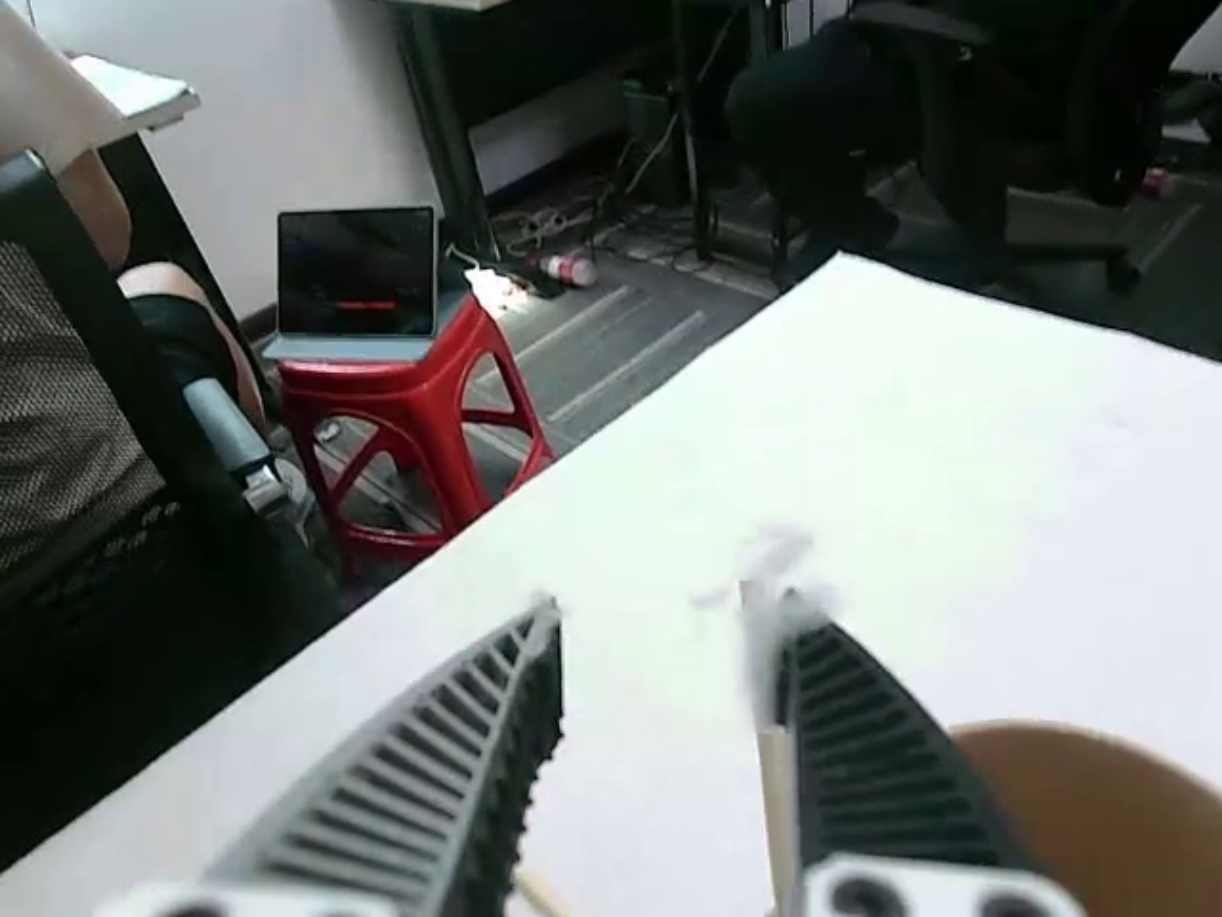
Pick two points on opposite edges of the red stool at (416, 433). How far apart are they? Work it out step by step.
True size ≈ 39.3 cm
Opposite edges: (307, 478), (525, 389)
Apparent size = √((525 − 307)² + (478 − 389)²) = 235 px
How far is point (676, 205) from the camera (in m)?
2.44
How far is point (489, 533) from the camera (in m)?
0.48
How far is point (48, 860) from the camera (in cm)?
37.1
